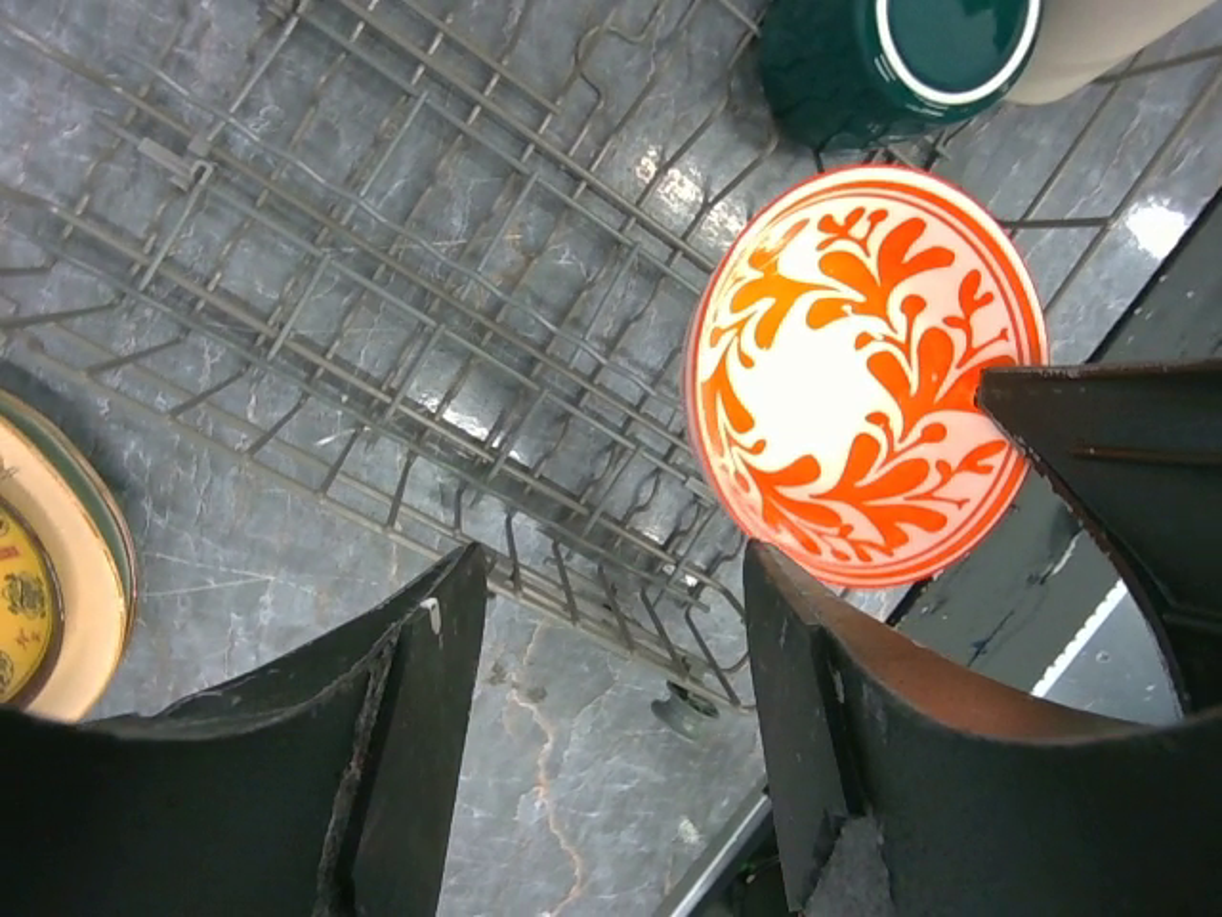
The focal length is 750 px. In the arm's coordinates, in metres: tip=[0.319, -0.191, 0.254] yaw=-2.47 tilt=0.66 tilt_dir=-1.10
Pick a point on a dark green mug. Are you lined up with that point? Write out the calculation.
Dark green mug: pixel (860, 75)
Where the gripper would land if lowered vertically: (549, 390)
Error right in the picture ≈ 0.119 m
Error up in the picture ≈ 0.130 m
Picture right, in the arm's axes = (cos(yaw), sin(yaw)) = (cos(-2.47), sin(-2.47)) = (-0.783, -0.622)
Picture up, in the arm's axes = (-sin(yaw), cos(yaw)) = (0.622, -0.783)
Move = error right × picture right + error up × picture up = 0.119 × (-0.783, -0.622) + 0.130 × (0.622, -0.783) = (-0.012, -0.176) m
Goal = tip + move = (0.319, -0.191) + (-0.012, -0.176) = (0.307, -0.367) m
Distance to move = √((-0.012)² + (-0.176)²) = 0.176 m
Lined up (within 0.02 m)? 0.176 ≥ 0.02, so no
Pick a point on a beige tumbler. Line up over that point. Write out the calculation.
Beige tumbler: pixel (1089, 37)
Where the gripper would land if lowered vertically: (549, 390)
Error right in the picture ≈ 0.225 m
Error up in the picture ≈ 0.152 m
Picture right, in the arm's axes = (cos(yaw), sin(yaw)) = (cos(-2.47), sin(-2.47)) = (-0.783, -0.622)
Picture up, in the arm's axes = (-sin(yaw), cos(yaw)) = (0.622, -0.783)
Move = error right × picture right + error up × picture up = 0.225 × (-0.783, -0.622) + 0.152 × (0.622, -0.783) = (-0.082, -0.259) m
Goal = tip + move = (0.319, -0.191) + (-0.082, -0.259) = (0.237, -0.450) m
Distance to move = √((-0.082)² + (-0.259)²) = 0.272 m
Lined up to begin with (within 0.02 m)? 0.272 ≥ 0.02, so no
